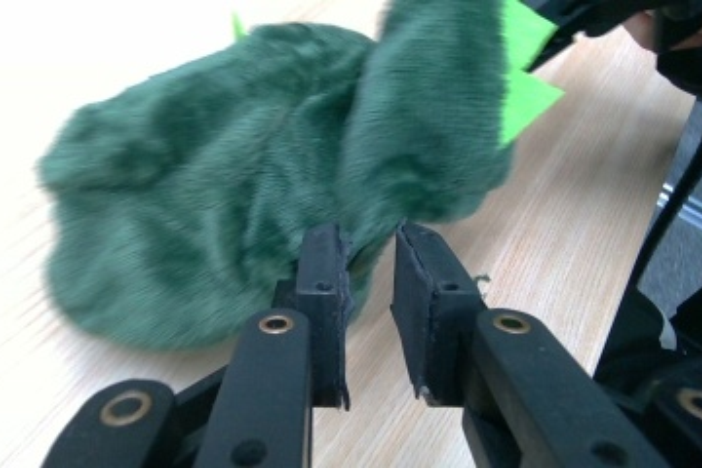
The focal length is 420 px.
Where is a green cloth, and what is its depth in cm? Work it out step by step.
Position in the image: (172, 250)
Opposite edges: (59, 233), (499, 113)
Size in the image = sqrt((499 - 59)**2 + (233 - 113)**2) = 456 px
True size ~ 16.3 cm
Depth = focal length * true size / size in the image = 420 * 16.3 / 456 = 15.0 cm
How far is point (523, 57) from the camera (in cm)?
12.3
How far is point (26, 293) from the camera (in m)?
0.174
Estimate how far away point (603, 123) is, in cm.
26.9
